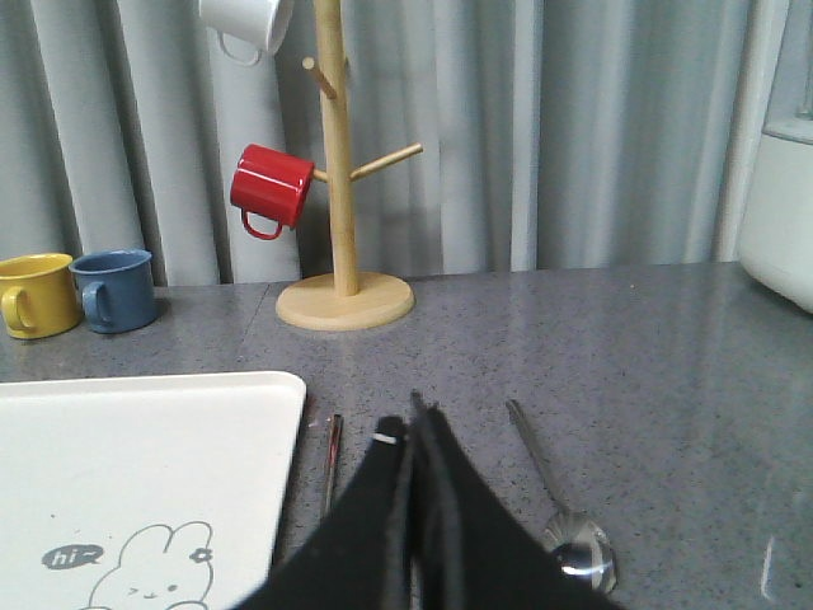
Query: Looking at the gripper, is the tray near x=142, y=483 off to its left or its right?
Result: Left.
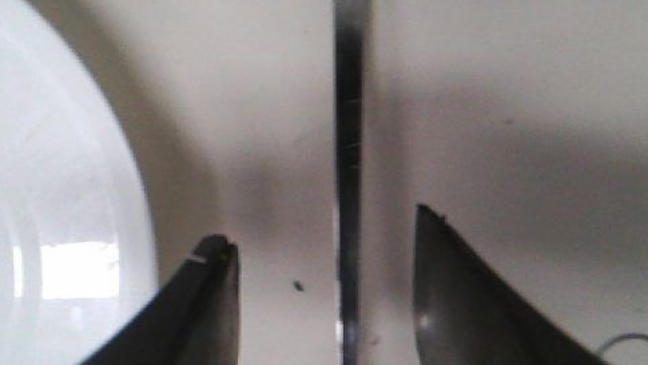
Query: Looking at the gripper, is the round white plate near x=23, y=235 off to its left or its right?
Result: Left.
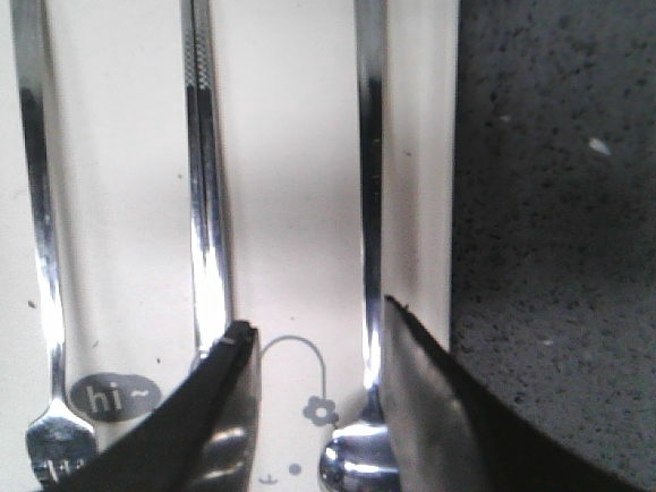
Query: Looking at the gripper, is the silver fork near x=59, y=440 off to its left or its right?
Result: Left.
